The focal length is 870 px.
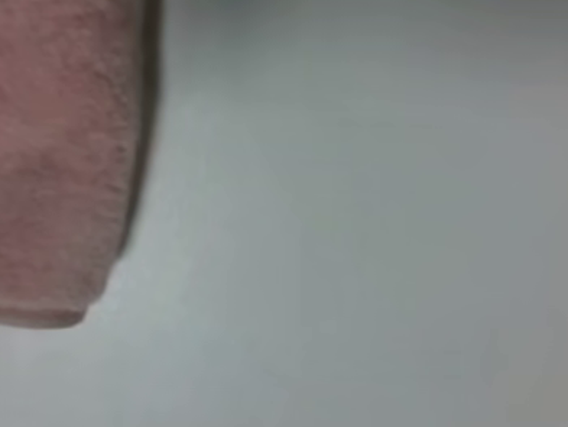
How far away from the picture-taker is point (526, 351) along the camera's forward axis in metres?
0.232

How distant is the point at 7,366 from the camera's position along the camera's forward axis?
230 millimetres

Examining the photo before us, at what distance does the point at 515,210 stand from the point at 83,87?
10.8 cm

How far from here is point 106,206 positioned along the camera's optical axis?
196 mm

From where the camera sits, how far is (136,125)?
0.647 ft

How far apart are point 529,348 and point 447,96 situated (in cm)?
7.1

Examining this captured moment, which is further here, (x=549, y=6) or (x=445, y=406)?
(x=445, y=406)

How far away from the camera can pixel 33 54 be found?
0.630ft

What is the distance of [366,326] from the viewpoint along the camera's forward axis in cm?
22.8

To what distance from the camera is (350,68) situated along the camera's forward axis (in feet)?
0.674

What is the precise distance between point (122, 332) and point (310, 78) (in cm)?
8.2

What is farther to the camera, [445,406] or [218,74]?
[445,406]

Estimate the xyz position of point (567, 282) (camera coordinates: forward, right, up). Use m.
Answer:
(0.226, 0.071, -0.017)

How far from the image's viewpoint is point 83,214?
0.195 metres

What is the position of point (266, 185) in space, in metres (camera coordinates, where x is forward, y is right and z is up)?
(0.214, -0.004, 0.007)

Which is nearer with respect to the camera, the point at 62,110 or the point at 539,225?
the point at 62,110

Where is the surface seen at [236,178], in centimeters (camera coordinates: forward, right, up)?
(21.3, -1.2, 0.8)

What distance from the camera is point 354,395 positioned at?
0.773 ft

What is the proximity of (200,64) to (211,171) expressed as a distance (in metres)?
0.026

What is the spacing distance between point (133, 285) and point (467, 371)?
0.296ft
